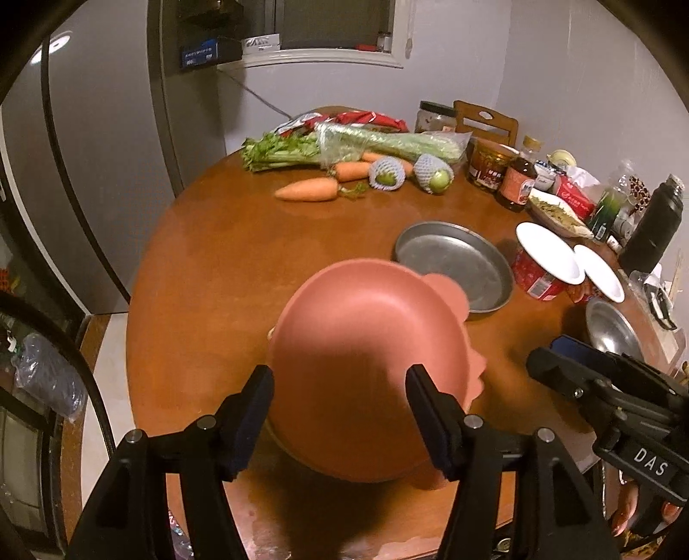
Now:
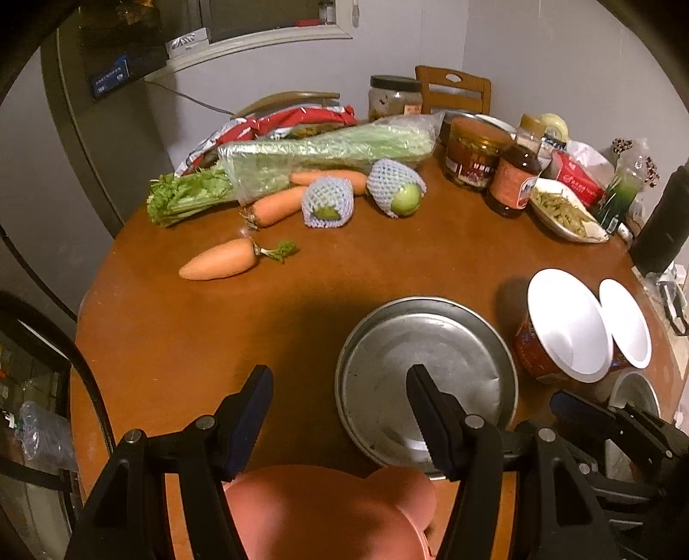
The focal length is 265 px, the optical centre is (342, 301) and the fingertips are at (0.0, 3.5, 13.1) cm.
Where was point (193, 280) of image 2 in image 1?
[287, 199]
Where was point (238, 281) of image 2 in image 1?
[321, 207]
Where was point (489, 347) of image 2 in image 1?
[494, 262]
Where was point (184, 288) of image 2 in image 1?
[277, 206]
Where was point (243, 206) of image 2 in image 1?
[323, 167]
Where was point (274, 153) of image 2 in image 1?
[355, 135]
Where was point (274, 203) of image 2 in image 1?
[350, 167]
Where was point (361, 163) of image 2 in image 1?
[410, 155]
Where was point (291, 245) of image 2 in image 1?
[362, 190]
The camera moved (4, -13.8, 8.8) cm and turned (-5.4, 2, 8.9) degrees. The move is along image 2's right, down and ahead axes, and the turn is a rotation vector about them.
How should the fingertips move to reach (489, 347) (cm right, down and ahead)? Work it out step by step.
In image 1: (494, 262)
Lens distortion: too large to triangulate
Depth: about 19.4 cm
Right of the camera: about 12.3 cm
Down from the camera: about 3.8 cm
Offset = (right, down, depth) - fingertips = (12.3, 3.8, 19.4) - (0.0, 3.5, 13.1) = (12.3, 0.3, 6.3) cm
Would closing now pinch that exact spot? no
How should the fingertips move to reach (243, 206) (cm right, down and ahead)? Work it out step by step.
In image 1: (323, 167)
Lens distortion: too large to triangulate
Depth: about 30.2 cm
Right of the camera: about -12.5 cm
Down from the camera: about -12.0 cm
Offset = (right, down, depth) - fingertips = (-12.5, -12.0, 30.2) - (0.0, 3.5, 13.1) = (-12.5, -15.5, 17.1) cm
Would closing now pinch that exact spot? no
